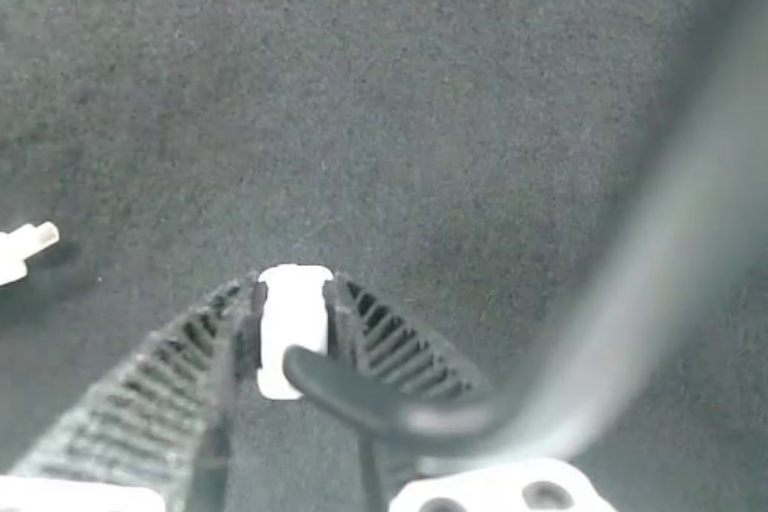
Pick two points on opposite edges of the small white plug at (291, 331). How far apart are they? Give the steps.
Physical size ≈ 1.2 cm
Edges: (261, 331), (329, 332)
Size in pixels = √((329 − 261)² + (332 − 331)²) = 68 px
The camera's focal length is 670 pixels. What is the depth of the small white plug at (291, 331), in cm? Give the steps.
Distance = focal length × physical size / size in pixels = 670 × 1.2 / 68 = 11.8 cm
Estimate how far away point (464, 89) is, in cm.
20.5
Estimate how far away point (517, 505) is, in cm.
7.3
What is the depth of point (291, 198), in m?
0.20
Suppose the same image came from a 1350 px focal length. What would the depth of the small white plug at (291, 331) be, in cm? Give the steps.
Distance = focal length × physical size / size in pixels = 1350 × 1.2 / 68 = 23.8 cm
